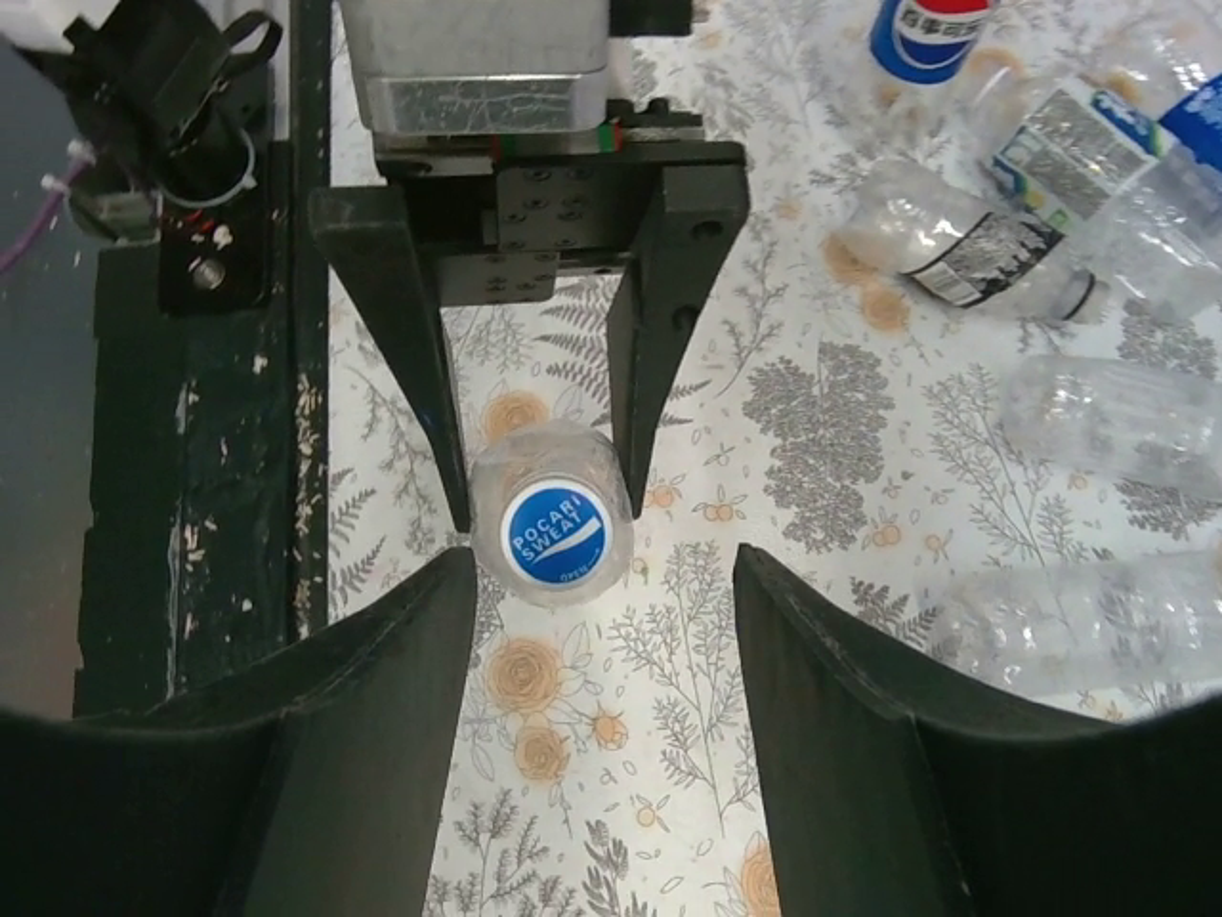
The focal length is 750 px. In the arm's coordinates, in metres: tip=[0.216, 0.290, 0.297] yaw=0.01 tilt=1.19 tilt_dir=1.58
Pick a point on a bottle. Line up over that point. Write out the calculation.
Bottle: pixel (548, 497)
Spot straight below the gripper: (607, 599)
Offset right in the image ≈ -0.015 m
Offset up in the image ≈ 0.023 m
Image right, in the arm's axes = (cos(yaw), sin(yaw)) = (cos(0.01), sin(0.01)) = (1.000, 0.010)
Image up, in the arm's axes = (-sin(yaw), cos(yaw)) = (-0.010, 1.000)
Move = offset right × image right + offset up × image up = -0.015 × (1.000, 0.010) + 0.023 × (-0.010, 1.000) = (-0.015, 0.023) m
New position = tip + move = (0.216, 0.290) + (-0.015, 0.023) = (0.201, 0.313) m
Length of the move = √((-0.015)² + 0.023²) = 0.027 m
Lined up already (within 0.02 m)? 0.027 ≥ 0.02, so no
